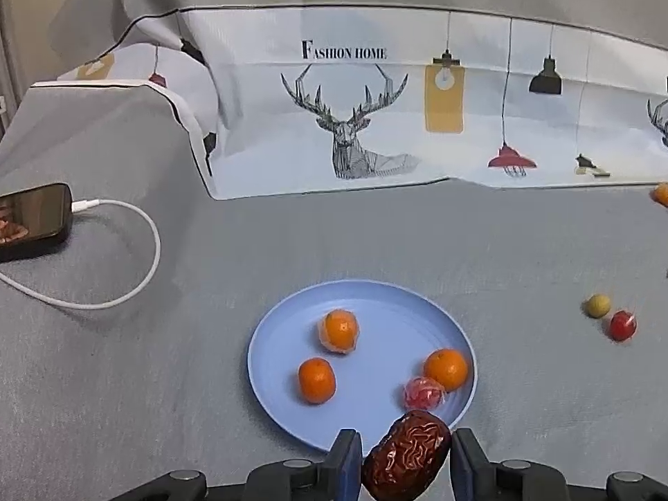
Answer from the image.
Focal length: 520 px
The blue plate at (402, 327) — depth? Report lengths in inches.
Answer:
19.4
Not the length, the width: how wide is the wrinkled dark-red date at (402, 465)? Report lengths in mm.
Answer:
18
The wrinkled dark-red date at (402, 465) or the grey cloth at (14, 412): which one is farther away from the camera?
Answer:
grey cloth
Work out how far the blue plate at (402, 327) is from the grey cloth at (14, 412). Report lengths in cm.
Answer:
34.7
